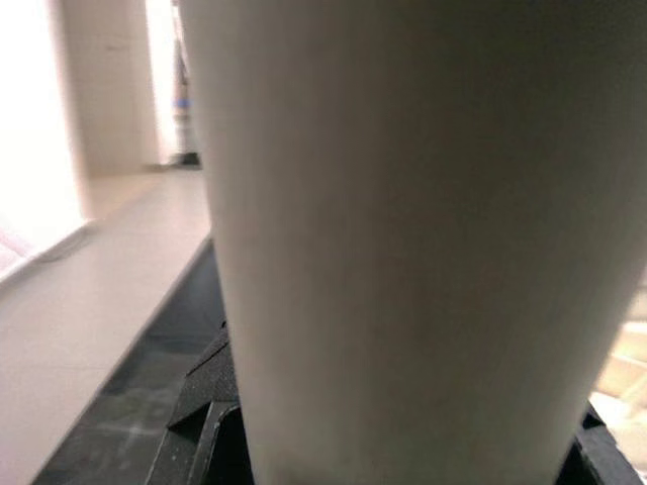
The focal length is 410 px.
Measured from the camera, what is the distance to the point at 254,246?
0.05 meters

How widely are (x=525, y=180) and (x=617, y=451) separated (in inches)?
2.00

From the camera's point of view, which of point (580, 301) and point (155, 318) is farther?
point (155, 318)

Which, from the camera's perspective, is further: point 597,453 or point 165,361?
point 165,361

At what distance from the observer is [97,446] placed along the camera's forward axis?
0.797ft

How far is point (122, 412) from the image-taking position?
26.6 cm

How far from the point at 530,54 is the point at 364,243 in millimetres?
23

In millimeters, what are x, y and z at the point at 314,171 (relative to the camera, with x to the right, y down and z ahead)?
(-1, -7, 42)

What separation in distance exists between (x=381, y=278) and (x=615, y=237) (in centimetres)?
2.6

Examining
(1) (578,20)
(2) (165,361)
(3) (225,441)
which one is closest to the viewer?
(1) (578,20)

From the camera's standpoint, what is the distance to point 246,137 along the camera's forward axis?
0.04m

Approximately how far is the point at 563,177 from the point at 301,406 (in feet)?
0.14

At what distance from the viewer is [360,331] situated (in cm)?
4.8

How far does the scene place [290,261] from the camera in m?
0.05

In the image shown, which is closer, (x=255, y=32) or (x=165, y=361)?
(x=255, y=32)

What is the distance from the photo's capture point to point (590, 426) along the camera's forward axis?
0.213ft

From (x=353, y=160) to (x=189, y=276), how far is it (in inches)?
16.31

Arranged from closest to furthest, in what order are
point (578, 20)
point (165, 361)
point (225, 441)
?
point (578, 20)
point (225, 441)
point (165, 361)

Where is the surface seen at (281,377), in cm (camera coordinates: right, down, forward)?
(-0.6, 1.8, 5.4)

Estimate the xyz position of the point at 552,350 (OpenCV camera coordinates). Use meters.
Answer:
(0.028, 0.014, 0.050)

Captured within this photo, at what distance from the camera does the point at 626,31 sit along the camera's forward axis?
0.116 feet

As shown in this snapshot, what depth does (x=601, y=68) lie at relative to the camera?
0.04 meters
